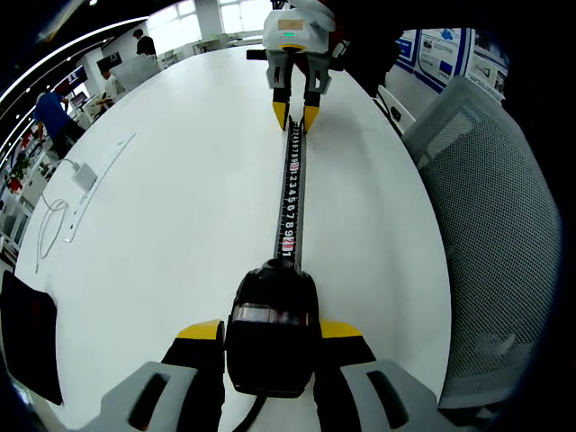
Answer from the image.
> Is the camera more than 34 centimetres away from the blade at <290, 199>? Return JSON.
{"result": false}
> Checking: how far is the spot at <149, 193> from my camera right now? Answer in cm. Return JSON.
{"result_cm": 22.9}
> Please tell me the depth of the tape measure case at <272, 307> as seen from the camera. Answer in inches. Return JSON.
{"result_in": 3.1}
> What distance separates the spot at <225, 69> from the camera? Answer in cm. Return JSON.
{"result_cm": 53.0}
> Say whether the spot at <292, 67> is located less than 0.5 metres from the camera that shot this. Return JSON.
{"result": true}
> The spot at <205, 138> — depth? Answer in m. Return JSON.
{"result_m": 0.280}
